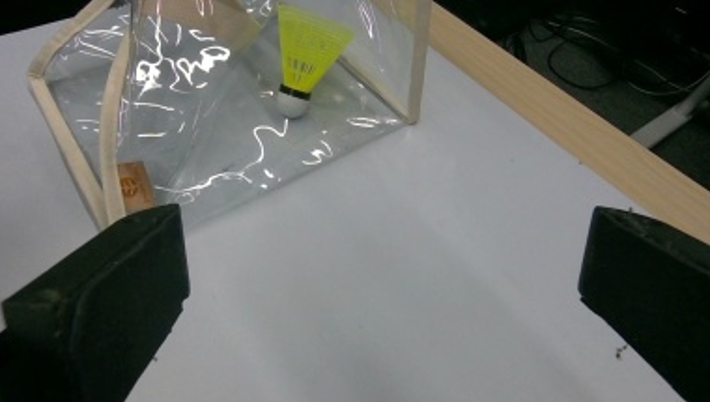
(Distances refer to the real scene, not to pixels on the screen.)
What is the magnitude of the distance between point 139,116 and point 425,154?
230mm

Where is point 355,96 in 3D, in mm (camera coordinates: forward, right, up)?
(362, 1, 94)

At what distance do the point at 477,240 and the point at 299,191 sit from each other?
0.13 metres

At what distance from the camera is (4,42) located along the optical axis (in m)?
0.36

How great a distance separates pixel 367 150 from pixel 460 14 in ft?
5.04

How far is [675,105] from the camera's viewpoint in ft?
4.57

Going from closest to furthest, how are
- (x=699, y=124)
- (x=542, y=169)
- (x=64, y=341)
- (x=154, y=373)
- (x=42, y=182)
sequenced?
(x=64, y=341), (x=154, y=373), (x=42, y=182), (x=542, y=169), (x=699, y=124)

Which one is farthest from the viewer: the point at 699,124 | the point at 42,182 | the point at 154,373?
the point at 699,124

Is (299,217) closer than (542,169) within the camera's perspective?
Yes

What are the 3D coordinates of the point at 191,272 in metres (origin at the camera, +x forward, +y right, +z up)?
(0.254, -0.103, -0.045)

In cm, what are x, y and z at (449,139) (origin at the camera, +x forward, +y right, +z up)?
(34.3, 7.9, 5.2)

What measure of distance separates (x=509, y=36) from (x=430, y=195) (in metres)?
1.53

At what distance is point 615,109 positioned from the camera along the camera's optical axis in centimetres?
139.5

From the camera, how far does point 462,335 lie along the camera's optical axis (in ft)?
0.81

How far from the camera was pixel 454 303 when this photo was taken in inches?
10.17

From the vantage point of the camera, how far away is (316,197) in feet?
0.97

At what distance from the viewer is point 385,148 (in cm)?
33.0

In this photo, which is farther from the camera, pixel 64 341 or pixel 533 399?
pixel 533 399

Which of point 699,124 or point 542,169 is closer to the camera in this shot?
point 542,169

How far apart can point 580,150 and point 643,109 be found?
1324 millimetres

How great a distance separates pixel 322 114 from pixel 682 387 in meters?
0.31

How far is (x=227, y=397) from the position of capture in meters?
0.22

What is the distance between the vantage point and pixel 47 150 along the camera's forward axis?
0.974 feet
